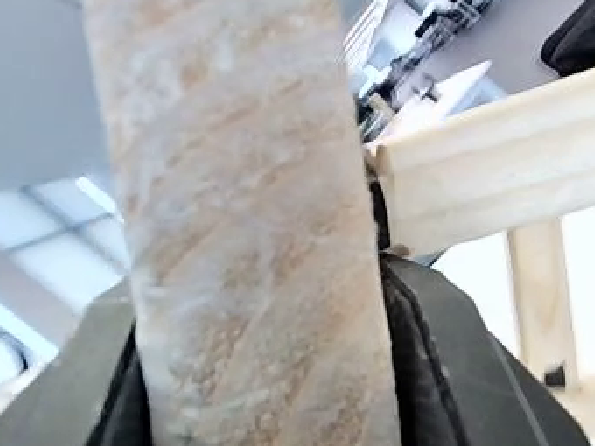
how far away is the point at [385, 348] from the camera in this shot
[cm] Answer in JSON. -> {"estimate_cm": 6.5}
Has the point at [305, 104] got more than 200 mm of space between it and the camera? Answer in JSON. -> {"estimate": false}
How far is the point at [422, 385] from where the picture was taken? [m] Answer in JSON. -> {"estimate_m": 0.063}
